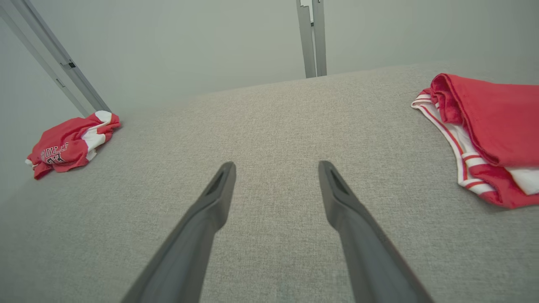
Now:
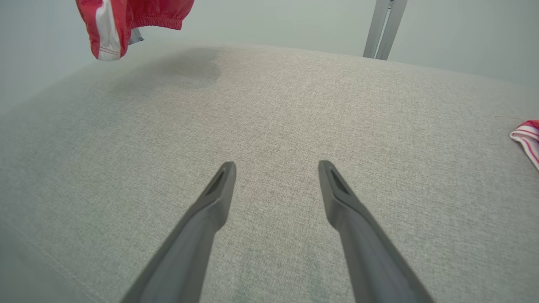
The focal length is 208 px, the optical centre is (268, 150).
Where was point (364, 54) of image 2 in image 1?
[305, 76]
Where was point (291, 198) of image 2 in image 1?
[243, 207]
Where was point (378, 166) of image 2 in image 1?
[307, 161]
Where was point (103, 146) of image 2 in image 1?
[86, 213]
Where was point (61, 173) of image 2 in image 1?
[53, 245]
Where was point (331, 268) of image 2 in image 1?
[280, 250]
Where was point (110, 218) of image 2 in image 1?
[100, 269]
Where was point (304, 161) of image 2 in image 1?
[250, 175]
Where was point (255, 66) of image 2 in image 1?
[206, 111]
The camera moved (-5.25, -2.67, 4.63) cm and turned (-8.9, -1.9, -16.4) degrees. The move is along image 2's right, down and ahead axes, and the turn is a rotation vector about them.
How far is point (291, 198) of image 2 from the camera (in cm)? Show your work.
Same point in image 1: (243, 207)
Lens distortion: small
With the camera's turn undone = (243, 207) rotated by (8.9, 1.9, 16.4) degrees = (240, 166)
Shift in x = 240 - 291 = -51 px
Pixels from centre = 240 - 268 = -28 px
Depth = (focal length × move right - pixels from centre × move ahead) / shift = (208 × (-5.25) - (-28) × 4.63) / (-51) = (-1092 - (-129.64)) / (-51) = -962.36 / (-51) = 18.9 cm
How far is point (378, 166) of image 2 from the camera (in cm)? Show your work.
Same point in image 1: (307, 161)
Lens distortion: small
With the camera's turn undone = (307, 161) rotated by (8.9, 1.9, 16.4) degrees = (314, 141)
Shift in x = 314 - 378 = -64 px
Pixels from centre = 314 - 268 = 46 px
Depth = (focal length × move right - pixels from centre × move ahead) / shift = (208 × (-5.25) - 46 × 4.63) / (-64) = (-1092 - 212.98) / (-64) = -1304.98 / (-64) = 20.4 cm
